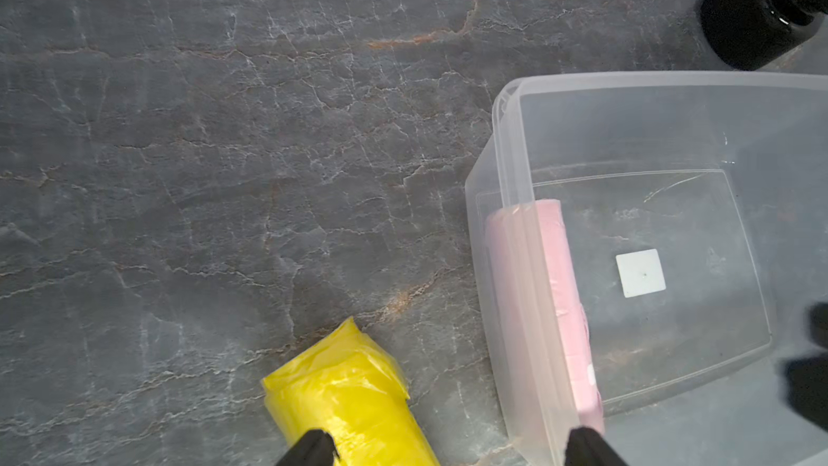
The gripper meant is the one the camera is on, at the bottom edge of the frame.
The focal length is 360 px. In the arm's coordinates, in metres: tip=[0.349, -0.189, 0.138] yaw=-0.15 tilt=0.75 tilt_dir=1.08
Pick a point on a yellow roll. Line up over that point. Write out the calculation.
Yellow roll: pixel (370, 427)
Spot straight below the gripper: (392, 397)
Offset right in the picture: about -0.011 m
Offset up in the picture: about -0.011 m
Picture right, in the arm's axes = (cos(yaw), sin(yaw)) = (cos(-0.15), sin(-0.15)) = (0.989, -0.149)
Picture up, in the arm's axes = (-sin(yaw), cos(yaw)) = (0.149, 0.989)
Move = offset right * picture right + offset up * picture up = -0.011 * (0.989, -0.149) + (-0.011) * (0.149, 0.989) = (-0.013, -0.009) m
New position = tip + move = (0.349, -0.189) + (-0.013, -0.009) = (0.336, -0.198) m
Distance to move = sqrt((-0.013)^2 + (-0.009)^2) = 0.016 m
Lined up already (within 0.02 m)? 0.016 < 0.02, so yes
